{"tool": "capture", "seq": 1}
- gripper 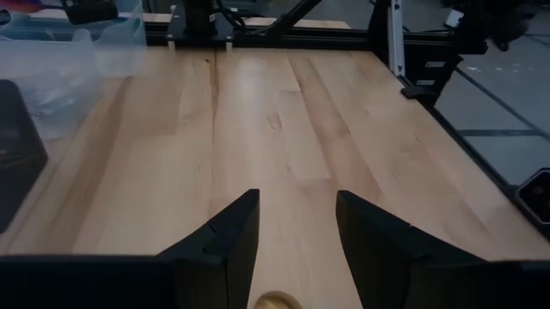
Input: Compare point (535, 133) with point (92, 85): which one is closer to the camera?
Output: point (92, 85)
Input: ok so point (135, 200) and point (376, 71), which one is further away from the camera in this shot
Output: point (376, 71)
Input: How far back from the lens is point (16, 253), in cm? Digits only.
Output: 22.5
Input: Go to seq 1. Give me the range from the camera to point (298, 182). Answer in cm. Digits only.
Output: 31.0
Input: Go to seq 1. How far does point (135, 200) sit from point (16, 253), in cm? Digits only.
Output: 9.4
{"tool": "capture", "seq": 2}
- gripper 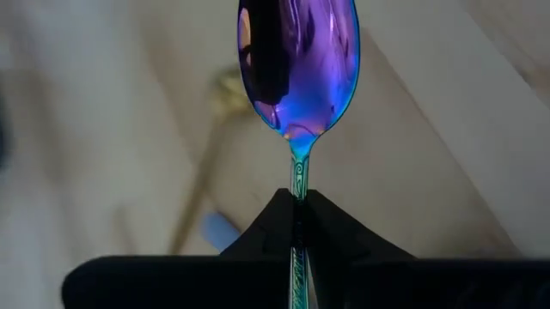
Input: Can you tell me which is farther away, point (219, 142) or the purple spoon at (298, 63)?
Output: point (219, 142)
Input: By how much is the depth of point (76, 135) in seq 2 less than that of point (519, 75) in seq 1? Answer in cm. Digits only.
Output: 249.0
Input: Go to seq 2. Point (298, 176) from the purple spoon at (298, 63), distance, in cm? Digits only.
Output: 3.9
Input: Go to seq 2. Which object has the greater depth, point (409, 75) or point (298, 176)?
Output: point (409, 75)
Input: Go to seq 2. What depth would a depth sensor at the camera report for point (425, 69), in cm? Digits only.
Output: 15.3
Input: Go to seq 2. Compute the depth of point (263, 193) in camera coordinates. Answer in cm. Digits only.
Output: 17.6
